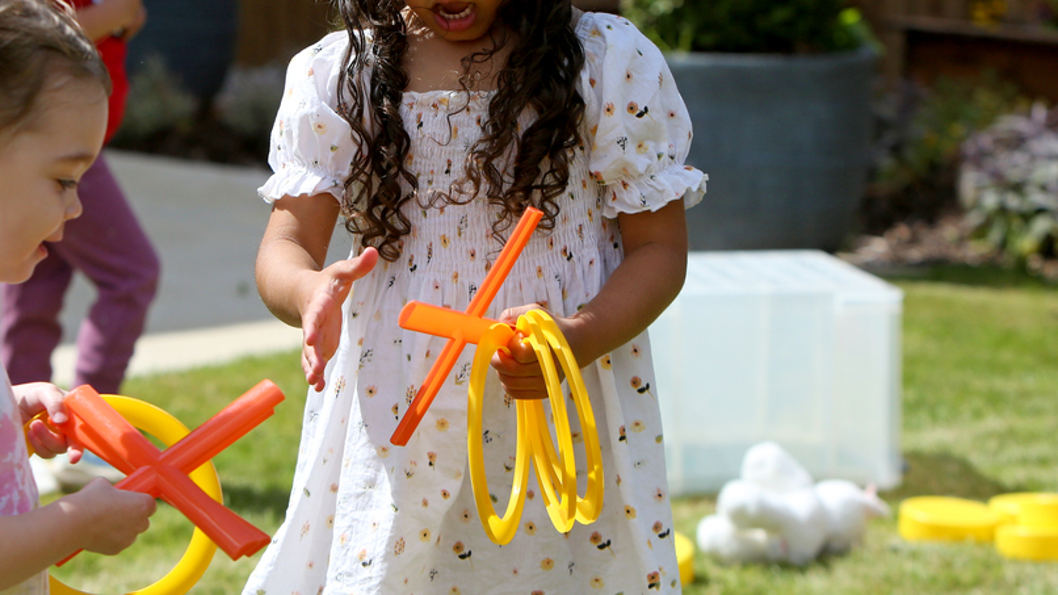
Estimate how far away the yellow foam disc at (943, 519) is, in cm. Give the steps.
Edge pixels: (898, 517), (1001, 519)
Actual size ~ 23.9 cm
Apparent size = sqrt((1001 - 898)**2 + (519 - 517)**2) = 103 px
Focal length ~ 1690 px
Depth = focal length * actual size / apparent size = 1690 * 23.9 / 103 = 392.1 cm
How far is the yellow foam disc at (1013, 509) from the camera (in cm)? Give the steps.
Edge pixels: (988, 504), (1041, 494)
Actual size ~ 12.6 cm
Apparent size = sqrt((1041 - 988)**2 + (504 - 494)**2) = 54 px
Depth = focal length * actual size / apparent size = 1690 * 12.6 / 54 = 394.3 cm
